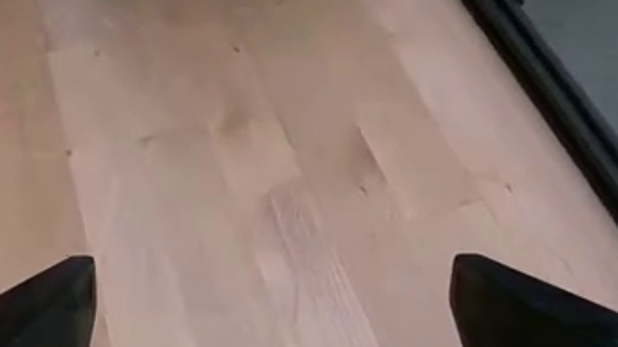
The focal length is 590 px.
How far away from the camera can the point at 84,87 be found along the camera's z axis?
39.5 cm

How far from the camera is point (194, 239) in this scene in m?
0.346

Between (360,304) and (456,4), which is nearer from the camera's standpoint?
(360,304)

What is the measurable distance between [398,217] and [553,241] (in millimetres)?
86

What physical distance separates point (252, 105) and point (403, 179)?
109mm

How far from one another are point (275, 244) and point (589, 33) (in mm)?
1425

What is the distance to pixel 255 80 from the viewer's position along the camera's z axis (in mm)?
403

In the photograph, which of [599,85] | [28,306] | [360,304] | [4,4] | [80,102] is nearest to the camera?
[28,306]

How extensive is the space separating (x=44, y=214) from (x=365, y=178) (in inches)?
7.95

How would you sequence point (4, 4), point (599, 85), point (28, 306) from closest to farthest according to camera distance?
point (28, 306), point (4, 4), point (599, 85)

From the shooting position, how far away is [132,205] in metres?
0.354

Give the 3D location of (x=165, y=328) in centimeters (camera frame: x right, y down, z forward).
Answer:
(-8.1, 8.7, 32.0)

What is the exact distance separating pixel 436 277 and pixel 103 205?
202mm

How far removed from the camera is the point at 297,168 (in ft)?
1.222

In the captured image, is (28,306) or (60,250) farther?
(60,250)

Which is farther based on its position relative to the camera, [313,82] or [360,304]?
[313,82]

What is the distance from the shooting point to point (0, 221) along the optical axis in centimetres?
34.3

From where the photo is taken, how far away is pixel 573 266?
1.149 feet

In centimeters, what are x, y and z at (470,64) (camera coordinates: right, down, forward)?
(10.6, -7.3, 41.6)

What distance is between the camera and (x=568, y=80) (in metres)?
0.393

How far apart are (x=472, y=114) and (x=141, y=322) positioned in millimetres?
244

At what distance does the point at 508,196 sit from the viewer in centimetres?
37.0

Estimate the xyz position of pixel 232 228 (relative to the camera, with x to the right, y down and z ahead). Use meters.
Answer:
(-0.047, 0.033, 0.351)
